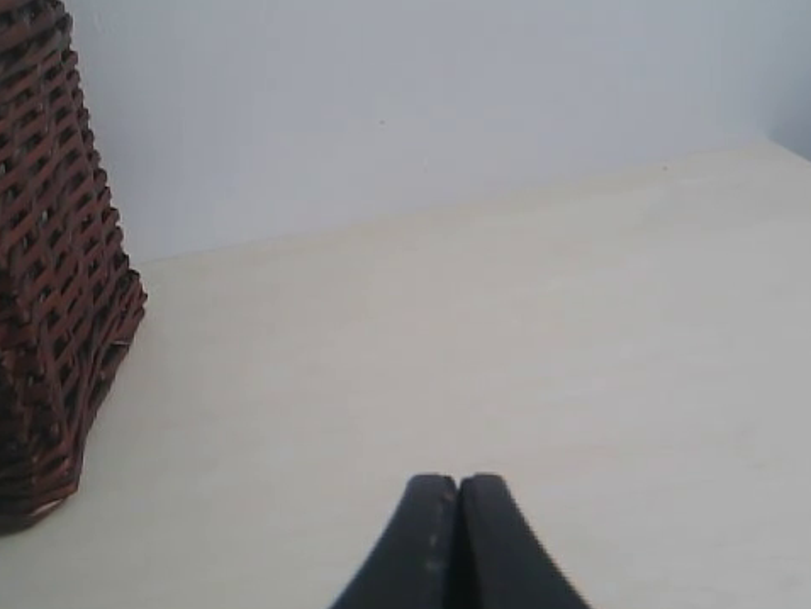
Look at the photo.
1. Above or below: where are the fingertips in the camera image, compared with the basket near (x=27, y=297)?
The fingertips appear below the basket near (x=27, y=297) in the camera image.
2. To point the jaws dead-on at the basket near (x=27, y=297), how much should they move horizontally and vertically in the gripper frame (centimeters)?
It's 18.8 cm to the left and 5.6 cm down in the gripper's frame.
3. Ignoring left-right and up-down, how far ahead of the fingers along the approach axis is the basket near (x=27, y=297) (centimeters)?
That'd be 25.8 cm.
